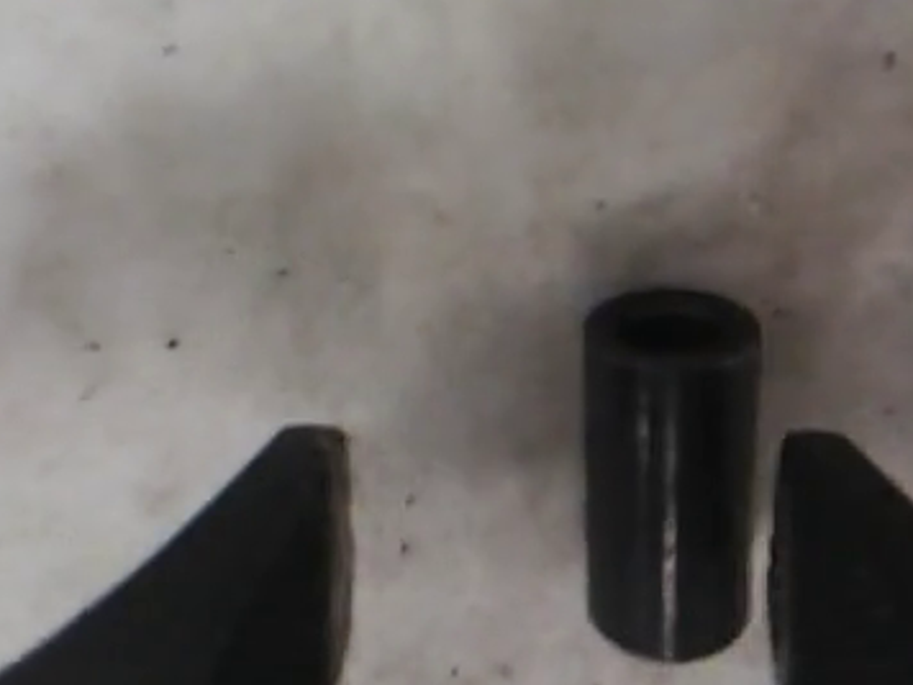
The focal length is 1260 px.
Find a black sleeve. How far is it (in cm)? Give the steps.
Location: (673, 473)
Edges: (671, 291), (671, 660)
Apparent size = 660 − 291 = 369 px
True size ≈ 3.7 cm
Distance from the camera = focal length × true size ÷ apparent size = 1260 × 3.7 ÷ 369 = 12.6 cm
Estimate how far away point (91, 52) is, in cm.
12.5
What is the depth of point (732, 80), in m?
0.131
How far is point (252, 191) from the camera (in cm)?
13.1
